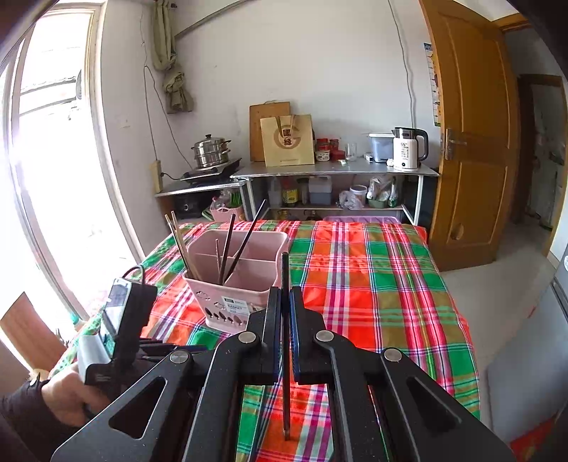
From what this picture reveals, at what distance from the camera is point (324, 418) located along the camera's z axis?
19.3cm

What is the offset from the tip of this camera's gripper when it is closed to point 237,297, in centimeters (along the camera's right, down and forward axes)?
(-6.0, 4.1, 14.7)

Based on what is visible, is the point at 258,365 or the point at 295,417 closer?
the point at 258,365

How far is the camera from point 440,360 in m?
0.214

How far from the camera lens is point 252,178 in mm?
1281

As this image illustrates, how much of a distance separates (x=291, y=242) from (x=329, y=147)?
3.559 feet

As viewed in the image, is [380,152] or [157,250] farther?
[380,152]

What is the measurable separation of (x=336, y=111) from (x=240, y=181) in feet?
2.733

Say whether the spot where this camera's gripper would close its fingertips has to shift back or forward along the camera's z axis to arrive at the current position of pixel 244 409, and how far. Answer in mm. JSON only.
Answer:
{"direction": "forward", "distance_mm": 86}

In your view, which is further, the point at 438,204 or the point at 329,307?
the point at 438,204

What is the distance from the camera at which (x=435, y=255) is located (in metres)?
1.222

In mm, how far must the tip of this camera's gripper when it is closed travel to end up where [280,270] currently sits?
153

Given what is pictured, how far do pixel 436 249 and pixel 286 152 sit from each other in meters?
1.173

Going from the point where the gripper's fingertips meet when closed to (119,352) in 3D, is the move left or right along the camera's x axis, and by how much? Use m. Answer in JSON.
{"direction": "left", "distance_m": 0.139}

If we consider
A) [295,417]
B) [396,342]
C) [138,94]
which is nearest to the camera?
[295,417]

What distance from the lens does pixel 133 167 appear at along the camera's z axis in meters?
1.159

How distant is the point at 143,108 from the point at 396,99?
69.88 inches

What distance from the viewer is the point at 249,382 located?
0.208 ft

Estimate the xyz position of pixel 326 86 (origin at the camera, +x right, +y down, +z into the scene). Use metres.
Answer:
(0.310, -1.059, 1.229)

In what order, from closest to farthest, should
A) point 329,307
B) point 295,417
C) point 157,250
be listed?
point 295,417, point 329,307, point 157,250

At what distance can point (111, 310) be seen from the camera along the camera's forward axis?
0.524 feet

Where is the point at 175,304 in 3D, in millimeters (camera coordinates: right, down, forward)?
(-218, 133, 394)

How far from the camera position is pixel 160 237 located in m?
1.486

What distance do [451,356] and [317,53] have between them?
1.720 meters

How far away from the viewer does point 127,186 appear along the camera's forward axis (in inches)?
45.11

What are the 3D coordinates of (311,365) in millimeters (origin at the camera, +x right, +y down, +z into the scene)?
(10, 43, 65)

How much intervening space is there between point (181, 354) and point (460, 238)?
164.4 cm
